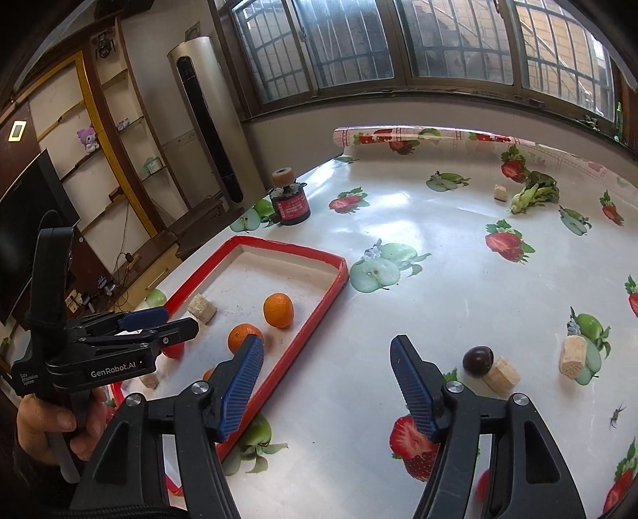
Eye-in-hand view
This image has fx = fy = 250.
Checking the bare counter @ <439, 248> against the pale block @ <503, 375>, the farther from the camera turns out to be the bare counter.
From the bare counter @ <439, 248> to the dark plum @ <477, 359> it is 16 cm.
From the lens, point <132, 341> is about 13 cm away.
The dark plum @ <477, 359> sits 16 cm from the camera.
Point <221, 376> is at a depth of 8 cm.
